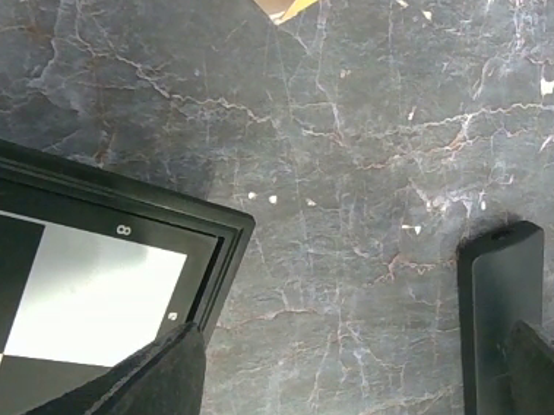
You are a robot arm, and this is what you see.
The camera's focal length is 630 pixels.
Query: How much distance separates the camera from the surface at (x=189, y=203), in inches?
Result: 6.6 inches.
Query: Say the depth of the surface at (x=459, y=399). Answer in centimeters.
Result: The camera is 27.2 centimeters from the surface at (x=459, y=399).
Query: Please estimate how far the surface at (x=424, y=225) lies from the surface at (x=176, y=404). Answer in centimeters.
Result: It's about 13.3 centimeters.
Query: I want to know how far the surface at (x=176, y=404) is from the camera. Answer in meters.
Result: That's 0.125 meters.
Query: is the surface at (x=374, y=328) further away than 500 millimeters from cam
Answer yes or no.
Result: No.
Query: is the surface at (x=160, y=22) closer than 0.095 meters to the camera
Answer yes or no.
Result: No.
